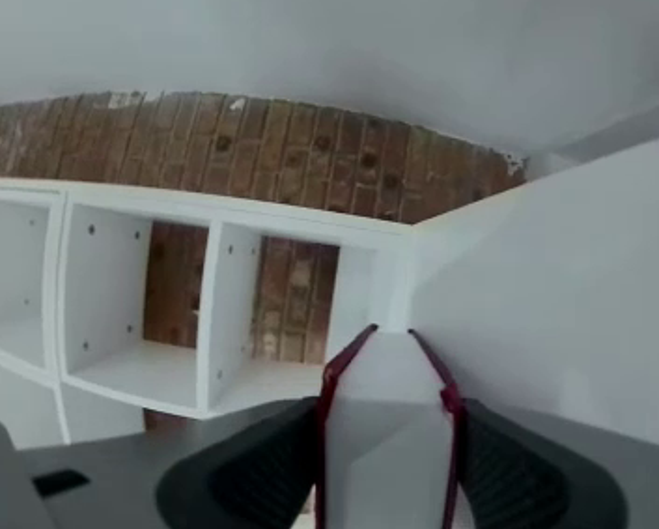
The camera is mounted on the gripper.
<question>between the point at x=376, y=223 and the point at x=322, y=187 which is further from camera
Format: JSON</question>
<answer>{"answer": "point at x=322, y=187"}</answer>
<question>What margin of depth does the point at x=230, y=191 have over the point at x=616, y=55, in cm? Format: JSON</question>
<answer>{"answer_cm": 44.0}</answer>
<question>Looking at this photo, is the point at x=335, y=180 farther from the camera than the point at x=475, y=96? Format: JSON</question>
<answer>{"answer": true}</answer>
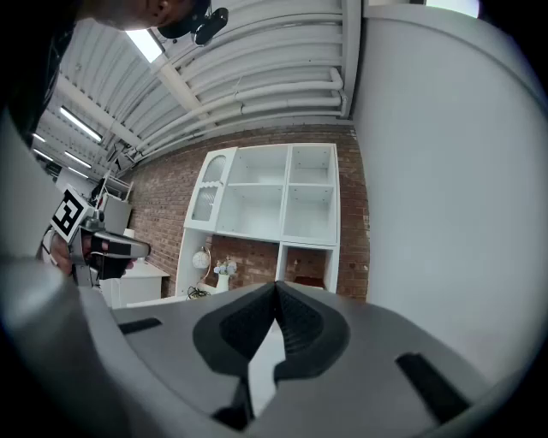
<question>between the point at x=319, y=133 and the point at x=272, y=254 which is further from camera
Format: JSON</question>
<answer>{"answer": "point at x=319, y=133"}</answer>
<question>What margin of depth does the point at x=184, y=121 have over the point at x=241, y=239, in cm? Format: JSON</question>
<answer>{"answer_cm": 19.5}</answer>
<question>Looking at this photo, is the point at x=305, y=319 farther from the camera than the point at x=223, y=150? Format: JSON</question>
<answer>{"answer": false}</answer>
